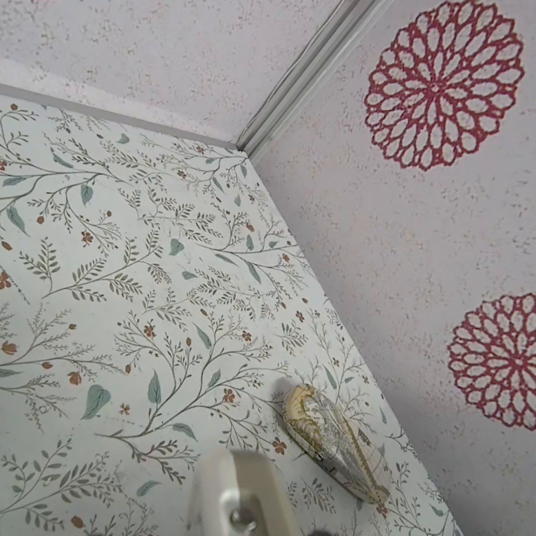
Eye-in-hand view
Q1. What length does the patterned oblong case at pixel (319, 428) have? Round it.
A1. 6in.

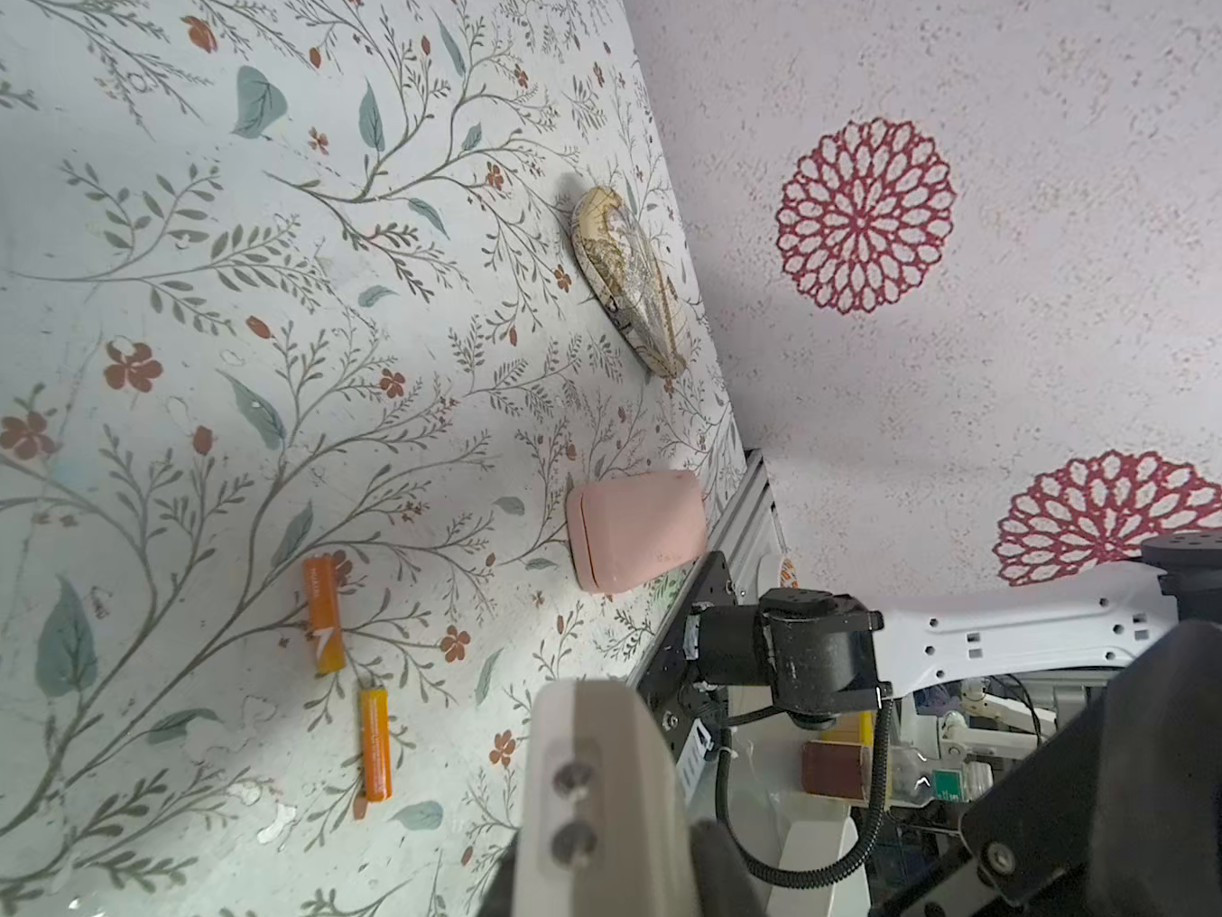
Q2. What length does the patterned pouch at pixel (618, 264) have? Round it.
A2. 6in.

